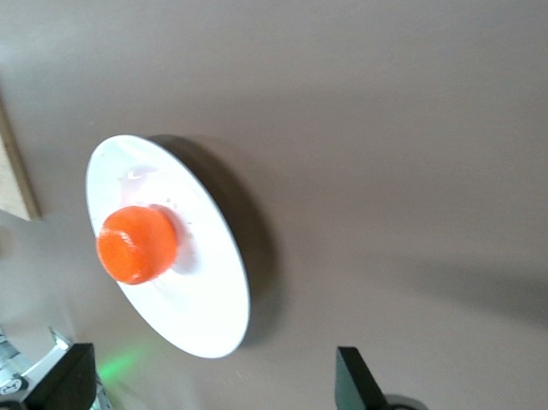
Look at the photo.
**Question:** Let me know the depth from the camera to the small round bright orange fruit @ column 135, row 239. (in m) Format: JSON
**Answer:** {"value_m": 0.346}

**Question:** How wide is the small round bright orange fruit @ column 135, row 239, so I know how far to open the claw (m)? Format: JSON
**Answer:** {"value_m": 0.072}

